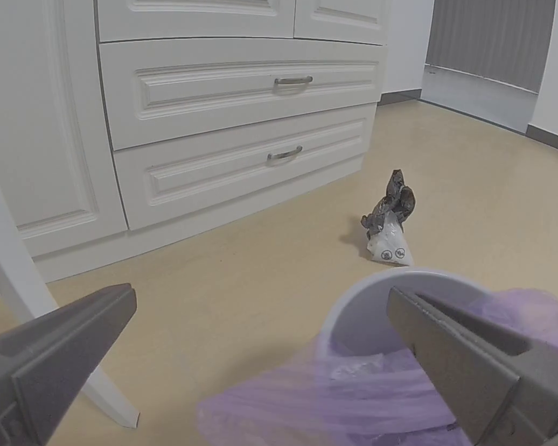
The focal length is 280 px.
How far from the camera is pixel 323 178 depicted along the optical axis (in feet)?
2.877

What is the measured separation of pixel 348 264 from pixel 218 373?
0.359m

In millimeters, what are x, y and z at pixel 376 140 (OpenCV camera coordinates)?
(475, -383, 1271)

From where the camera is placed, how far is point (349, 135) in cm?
83.1

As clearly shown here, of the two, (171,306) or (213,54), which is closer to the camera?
(213,54)

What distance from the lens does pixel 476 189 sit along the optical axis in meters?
0.949

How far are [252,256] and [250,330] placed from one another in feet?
0.603

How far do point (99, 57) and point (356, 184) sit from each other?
0.820 metres

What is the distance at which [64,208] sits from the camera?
0.422 metres

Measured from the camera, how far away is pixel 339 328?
0.266 metres

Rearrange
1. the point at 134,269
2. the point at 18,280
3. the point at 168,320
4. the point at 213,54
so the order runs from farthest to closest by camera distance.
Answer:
the point at 134,269 → the point at 168,320 → the point at 213,54 → the point at 18,280

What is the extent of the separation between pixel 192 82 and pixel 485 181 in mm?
1169

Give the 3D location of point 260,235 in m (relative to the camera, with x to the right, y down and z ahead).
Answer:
(-0.044, 0.032, 0.697)

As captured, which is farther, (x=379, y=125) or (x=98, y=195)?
(x=379, y=125)

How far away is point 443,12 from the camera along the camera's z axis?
418.0 cm

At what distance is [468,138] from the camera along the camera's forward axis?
1.426 m

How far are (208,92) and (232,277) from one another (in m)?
0.377

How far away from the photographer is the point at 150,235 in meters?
0.585

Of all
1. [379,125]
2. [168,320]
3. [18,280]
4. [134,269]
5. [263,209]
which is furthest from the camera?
[379,125]

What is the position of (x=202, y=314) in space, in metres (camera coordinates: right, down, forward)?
(-0.137, 0.173, 0.511)

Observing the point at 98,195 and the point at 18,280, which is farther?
the point at 98,195

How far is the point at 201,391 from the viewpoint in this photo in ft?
1.318

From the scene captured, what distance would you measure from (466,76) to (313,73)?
19.016 ft
